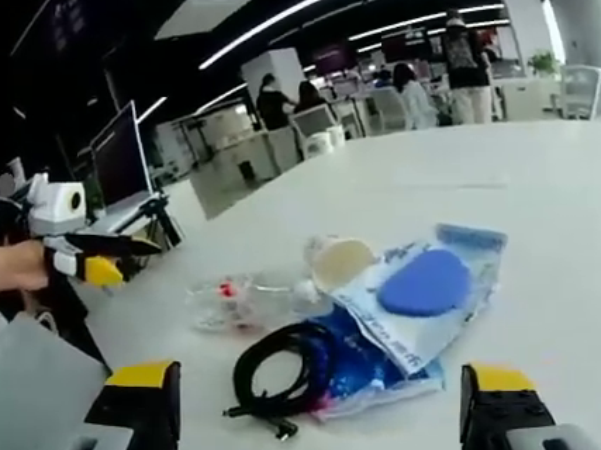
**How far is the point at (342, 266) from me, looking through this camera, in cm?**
The depth is 32.6 centimetres.

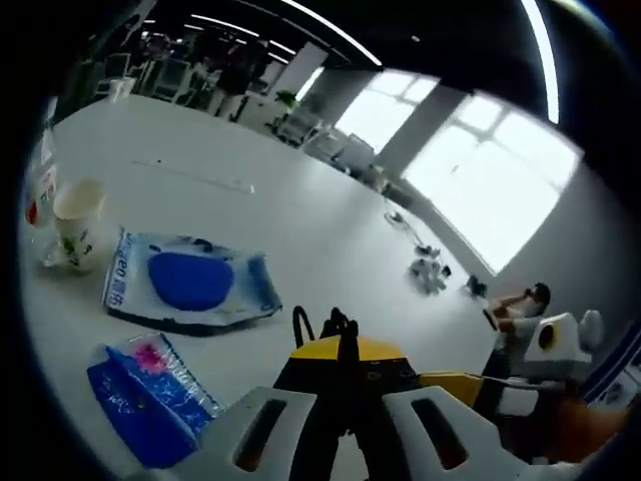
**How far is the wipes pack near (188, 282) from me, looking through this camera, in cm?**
The depth is 19.0 centimetres.

